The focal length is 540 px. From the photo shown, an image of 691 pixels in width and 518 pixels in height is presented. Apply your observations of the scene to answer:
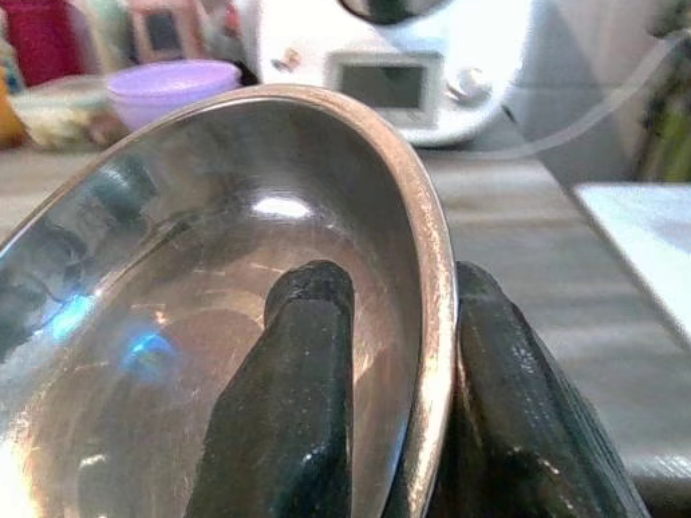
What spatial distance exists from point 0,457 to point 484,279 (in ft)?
0.48

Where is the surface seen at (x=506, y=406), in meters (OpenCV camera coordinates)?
(0.018, 0.017, 0.061)

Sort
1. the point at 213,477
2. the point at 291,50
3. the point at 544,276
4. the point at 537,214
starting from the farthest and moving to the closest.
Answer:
the point at 291,50, the point at 537,214, the point at 544,276, the point at 213,477

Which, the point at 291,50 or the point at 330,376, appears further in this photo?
the point at 291,50

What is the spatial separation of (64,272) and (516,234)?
0.28 meters

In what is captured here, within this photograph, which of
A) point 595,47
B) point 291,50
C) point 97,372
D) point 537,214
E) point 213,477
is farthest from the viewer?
point 595,47

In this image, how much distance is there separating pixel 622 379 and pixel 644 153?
660mm

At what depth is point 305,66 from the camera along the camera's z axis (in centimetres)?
55.6

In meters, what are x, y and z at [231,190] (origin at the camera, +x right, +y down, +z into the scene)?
(-0.035, -0.021, 0.167)

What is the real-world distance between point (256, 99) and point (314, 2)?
0.49m

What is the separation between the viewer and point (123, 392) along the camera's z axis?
161 mm

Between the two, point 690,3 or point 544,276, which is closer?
point 544,276

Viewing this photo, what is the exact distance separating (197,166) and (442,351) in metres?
0.12

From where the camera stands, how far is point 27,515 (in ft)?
0.47

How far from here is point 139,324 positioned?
0.562 ft

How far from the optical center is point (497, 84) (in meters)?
0.51

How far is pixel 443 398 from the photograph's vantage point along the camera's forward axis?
6.7 cm

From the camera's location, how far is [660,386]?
222mm

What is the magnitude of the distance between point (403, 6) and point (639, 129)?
1.554 feet

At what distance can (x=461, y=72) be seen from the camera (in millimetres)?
516

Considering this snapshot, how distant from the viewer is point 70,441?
0.511ft

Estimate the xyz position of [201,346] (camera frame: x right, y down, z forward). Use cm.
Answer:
(-4.2, 2.5, 15.9)
